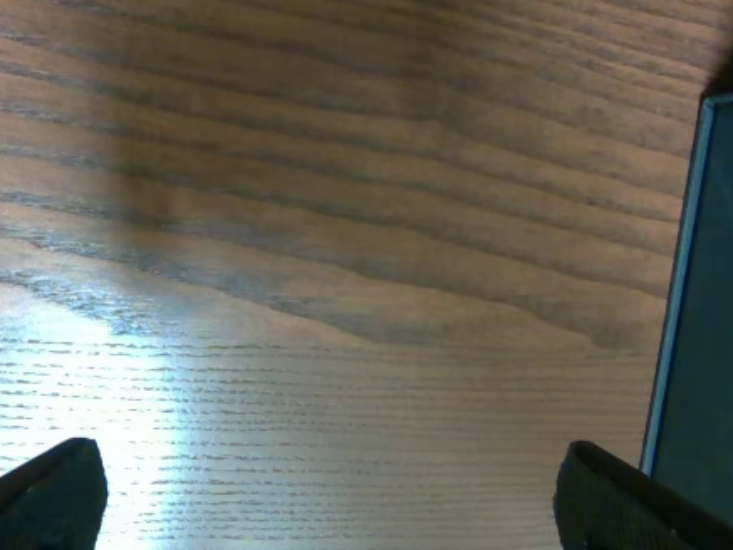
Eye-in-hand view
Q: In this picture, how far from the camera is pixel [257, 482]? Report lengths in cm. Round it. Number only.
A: 17
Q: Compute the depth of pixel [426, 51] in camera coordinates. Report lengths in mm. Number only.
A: 161
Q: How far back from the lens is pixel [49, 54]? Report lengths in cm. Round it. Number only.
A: 13
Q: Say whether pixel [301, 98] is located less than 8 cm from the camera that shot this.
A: Nope.
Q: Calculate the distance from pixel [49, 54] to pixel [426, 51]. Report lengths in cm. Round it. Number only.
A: 10
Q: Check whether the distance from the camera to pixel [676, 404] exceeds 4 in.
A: Yep.
